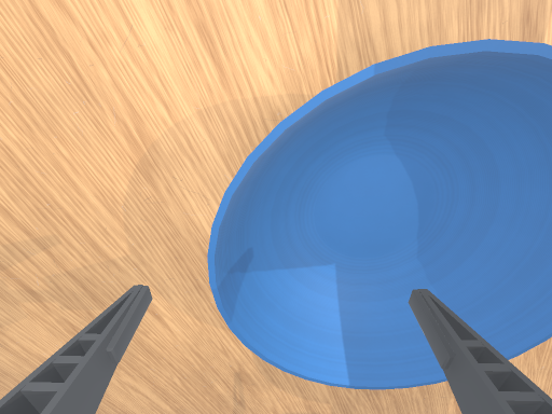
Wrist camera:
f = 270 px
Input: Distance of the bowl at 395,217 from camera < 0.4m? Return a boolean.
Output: True
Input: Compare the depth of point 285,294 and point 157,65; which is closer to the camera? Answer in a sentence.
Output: For point 285,294 versus point 157,65, closer to the camera is point 157,65.
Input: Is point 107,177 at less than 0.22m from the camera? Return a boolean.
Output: True
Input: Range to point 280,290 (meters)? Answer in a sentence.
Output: The camera's distance to point 280,290 comes out to 0.177m.
